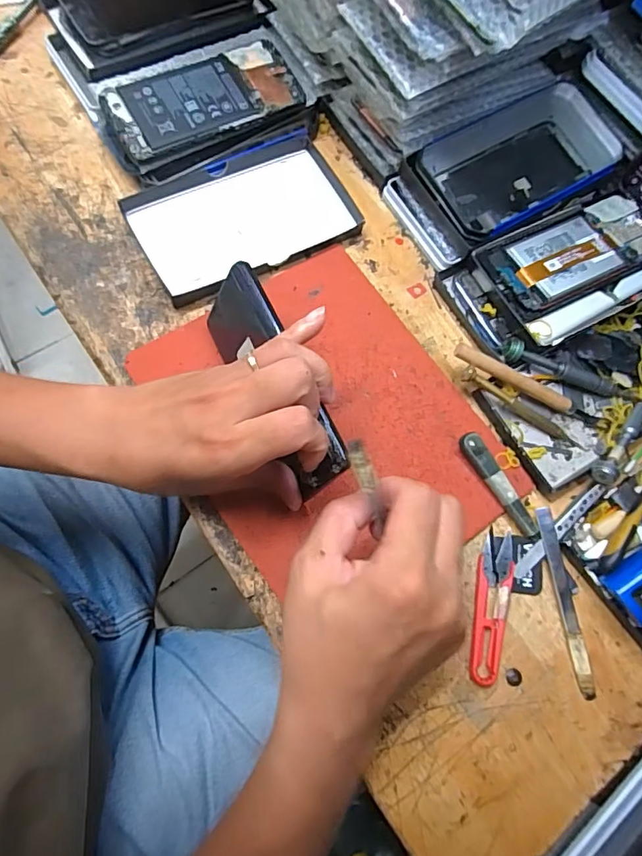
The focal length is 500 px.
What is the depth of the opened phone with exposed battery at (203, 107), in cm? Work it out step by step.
Opposite edges: (107, 138), (286, 61)
Real span across the view ≈ 16.9 cm
Span in pixels = sqrt((286 - 107)^2 + (138 - 61)^2) = 195 px
Depth = focal length * real span / span in pixels = 500 * 16.9 / 195 = 43.3 cm
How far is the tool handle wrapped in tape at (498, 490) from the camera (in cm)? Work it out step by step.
Opposite edges: (464, 435), (532, 537)
Real span across the view ≈ 9.0 cm
Span in pixels = sqrt((532 - 464)^2 + (537 - 435)^2) = 123 px
Depth = focal length * real span / span in pixels = 500 * 9.0 / 123 = 36.6 cm
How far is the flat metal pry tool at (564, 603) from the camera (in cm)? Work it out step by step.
Opposite edges: (541, 506), (590, 700)
Real span across the view ≈ 14.2 cm
Span in pixels = sqrt((590 - 541)^2 + (700 - 506)^2) = 200 px
Depth = focal length * real span / span in pixels = 500 * 14.2 / 200 = 35.5 cm
